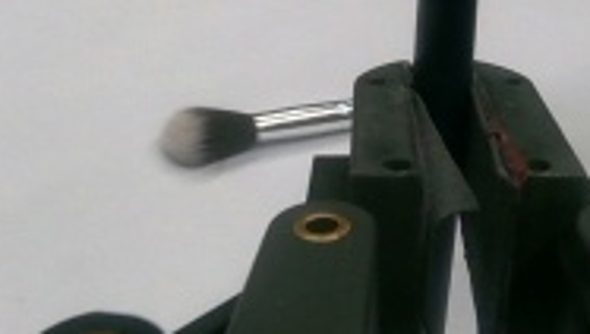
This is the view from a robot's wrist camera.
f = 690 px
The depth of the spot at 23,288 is 0.223 m.
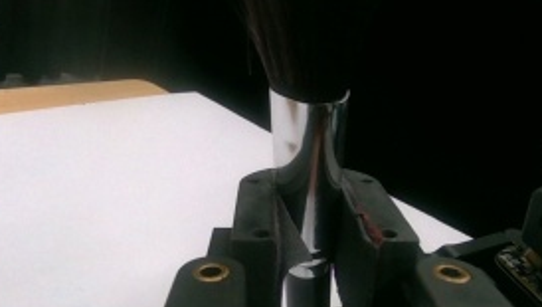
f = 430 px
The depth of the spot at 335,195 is 0.093 m.
